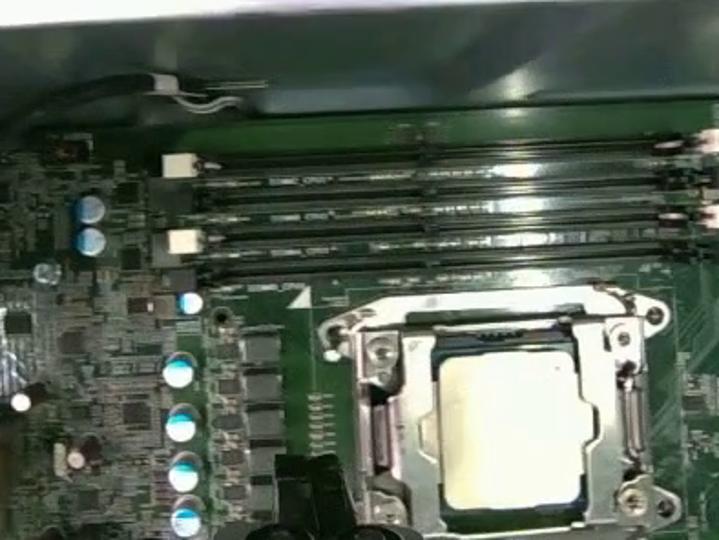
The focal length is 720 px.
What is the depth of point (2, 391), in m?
0.205
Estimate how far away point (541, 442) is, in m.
0.201
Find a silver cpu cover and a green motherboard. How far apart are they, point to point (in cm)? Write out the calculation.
Silver cpu cover: at (502, 409), depth: about 20.1 cm
Green motherboard: at (152, 276), depth: about 20.7 cm
Gap across the image: about 10.5 cm
Depth gap = 20.7 - 20.1 = 0.6 cm
Distance = sqrt(gap across the image^2 + depth gap^2) = sqrt(10.5^2 + 0.6^2) = 10.5 cm
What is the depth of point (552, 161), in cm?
20.9
